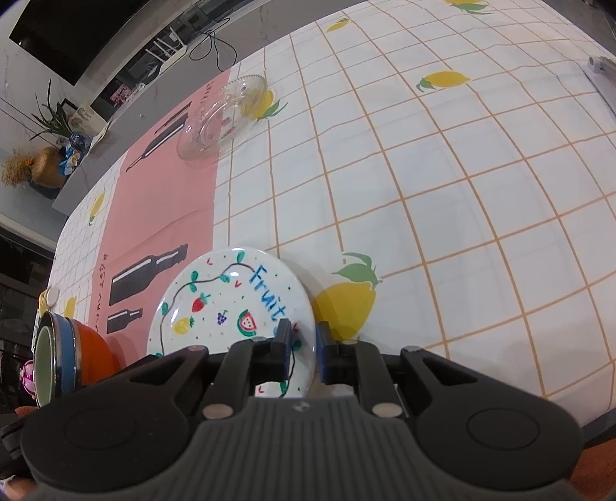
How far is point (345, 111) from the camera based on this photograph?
0.238 meters

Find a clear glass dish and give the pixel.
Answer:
(221, 119)

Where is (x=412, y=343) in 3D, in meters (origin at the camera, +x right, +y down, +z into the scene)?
(0.060, 0.046, 0.148)

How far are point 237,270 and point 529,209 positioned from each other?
0.196 metres

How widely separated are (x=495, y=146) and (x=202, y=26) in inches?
64.34

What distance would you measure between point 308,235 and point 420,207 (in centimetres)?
8.1

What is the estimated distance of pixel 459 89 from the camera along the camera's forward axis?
188 millimetres

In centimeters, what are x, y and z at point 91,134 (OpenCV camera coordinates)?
(-144.1, -84.8, 142.6)

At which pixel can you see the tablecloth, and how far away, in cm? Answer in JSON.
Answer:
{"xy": [442, 173], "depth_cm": 17.4}

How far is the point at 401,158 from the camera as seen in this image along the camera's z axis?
0.634 feet

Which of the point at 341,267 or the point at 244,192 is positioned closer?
the point at 341,267

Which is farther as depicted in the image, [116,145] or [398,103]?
[116,145]

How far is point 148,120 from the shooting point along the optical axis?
133.8 cm

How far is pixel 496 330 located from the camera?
0.417 feet

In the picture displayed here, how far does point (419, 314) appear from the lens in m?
0.152

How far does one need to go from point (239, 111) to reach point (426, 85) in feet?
0.737

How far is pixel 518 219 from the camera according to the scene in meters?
0.139

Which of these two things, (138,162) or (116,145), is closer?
(138,162)

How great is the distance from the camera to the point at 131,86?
1327mm
